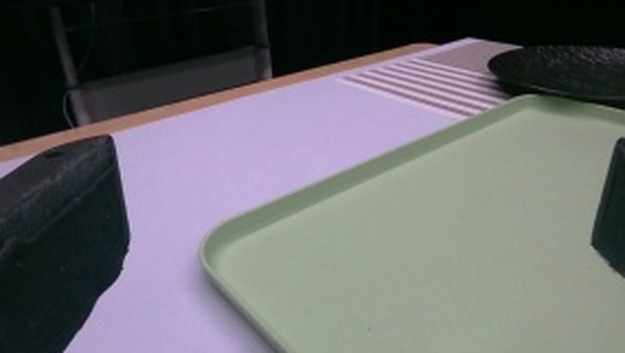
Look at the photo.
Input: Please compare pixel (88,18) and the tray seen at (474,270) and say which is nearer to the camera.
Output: the tray seen at (474,270)
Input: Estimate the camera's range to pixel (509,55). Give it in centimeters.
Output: 58.2 cm
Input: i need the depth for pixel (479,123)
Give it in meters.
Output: 0.426 m
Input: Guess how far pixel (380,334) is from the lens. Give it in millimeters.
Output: 221 mm
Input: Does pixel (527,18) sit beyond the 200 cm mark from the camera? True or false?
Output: false
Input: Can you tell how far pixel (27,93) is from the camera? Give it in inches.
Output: 65.2 in
